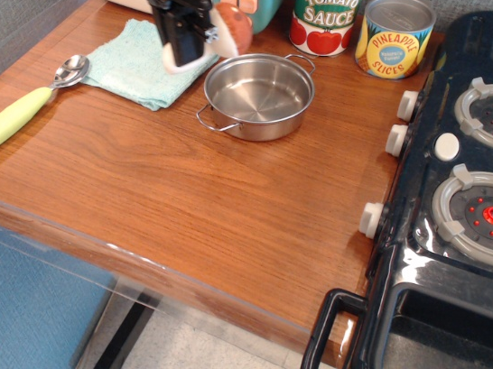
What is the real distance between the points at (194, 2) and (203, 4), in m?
0.009
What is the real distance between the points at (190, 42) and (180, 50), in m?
0.014
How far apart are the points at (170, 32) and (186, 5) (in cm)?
2.8
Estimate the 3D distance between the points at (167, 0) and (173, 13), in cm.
3.0
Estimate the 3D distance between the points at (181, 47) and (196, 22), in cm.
3.1
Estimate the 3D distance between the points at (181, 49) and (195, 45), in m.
0.019
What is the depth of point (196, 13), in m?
0.426
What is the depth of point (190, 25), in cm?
42.2
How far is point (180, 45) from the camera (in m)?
0.438
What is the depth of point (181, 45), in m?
0.438
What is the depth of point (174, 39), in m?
0.435
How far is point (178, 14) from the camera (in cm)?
42.0
